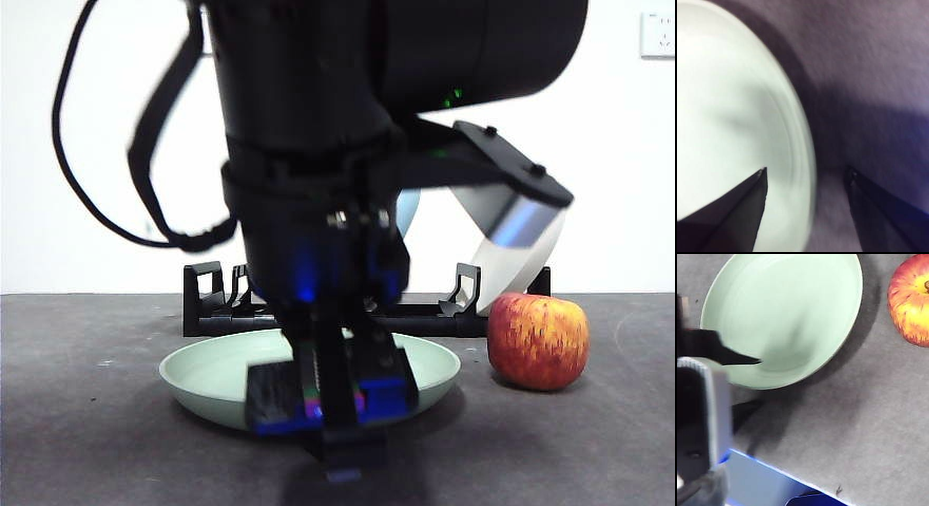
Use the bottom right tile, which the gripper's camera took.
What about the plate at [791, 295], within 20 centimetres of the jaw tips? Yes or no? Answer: No.
